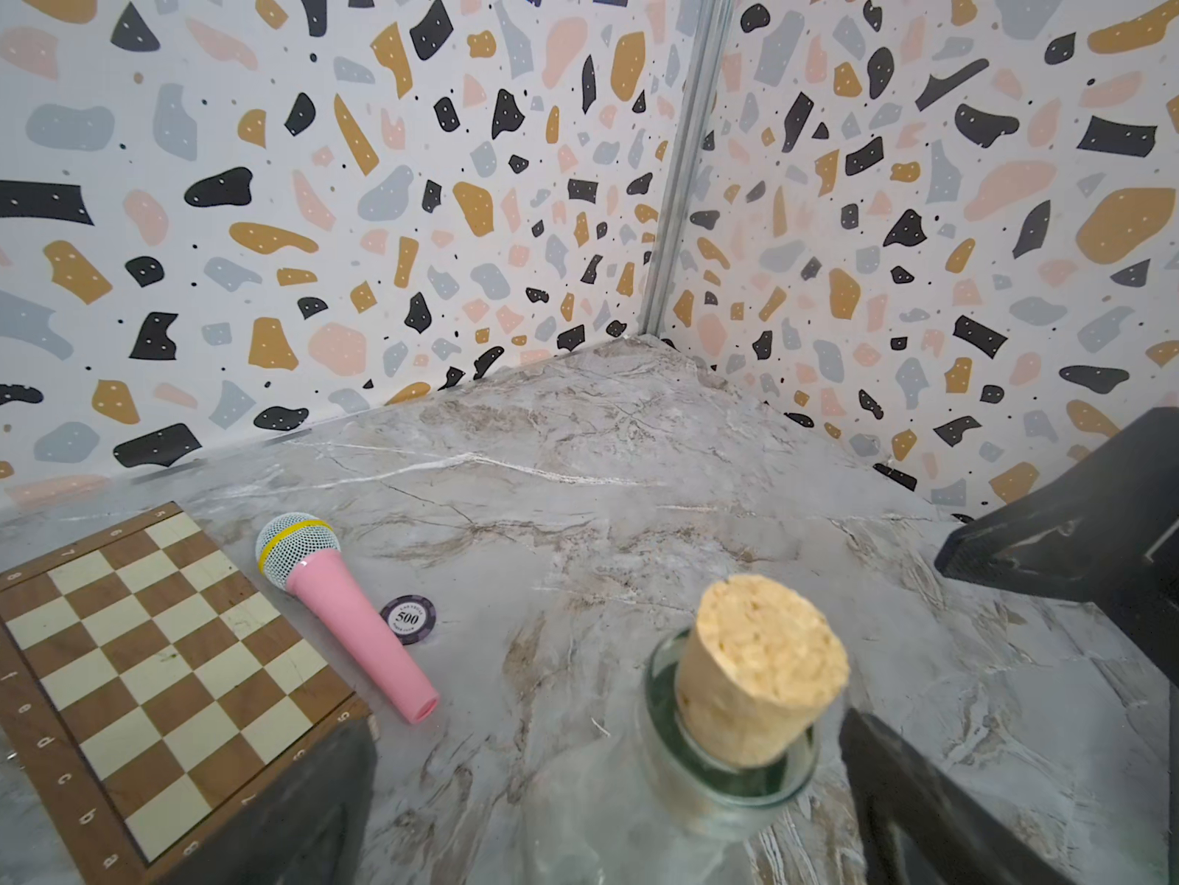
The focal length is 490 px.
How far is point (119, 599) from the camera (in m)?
0.310
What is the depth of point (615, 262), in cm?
74.6
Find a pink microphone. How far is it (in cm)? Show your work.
Pixel: (300, 551)
Edge pixels: (269, 523), (437, 693)
Span in the image = sqrt((437 - 269)**2 + (693 - 523)**2) = 239 px
Actual span ~ 16.4 cm
Depth = focal length * actual span / span in the image = 490 * 16.4 / 239 = 33.6 cm
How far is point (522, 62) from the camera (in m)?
0.508
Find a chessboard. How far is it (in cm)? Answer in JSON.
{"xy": [157, 689], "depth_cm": 27.6}
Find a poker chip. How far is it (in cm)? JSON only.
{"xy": [407, 613], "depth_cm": 36.7}
